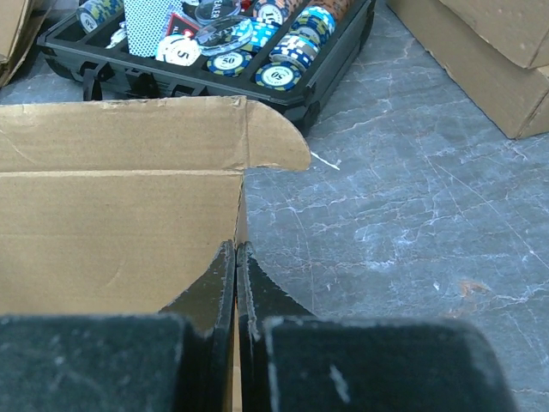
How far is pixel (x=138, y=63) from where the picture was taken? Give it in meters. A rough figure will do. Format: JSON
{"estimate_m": 0.35}

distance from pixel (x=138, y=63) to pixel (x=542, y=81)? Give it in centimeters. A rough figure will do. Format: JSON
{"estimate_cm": 34}

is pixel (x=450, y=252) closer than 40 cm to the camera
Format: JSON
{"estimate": true}

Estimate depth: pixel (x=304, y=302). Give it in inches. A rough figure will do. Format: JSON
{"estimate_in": 10}

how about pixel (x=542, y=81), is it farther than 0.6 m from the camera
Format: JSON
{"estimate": false}

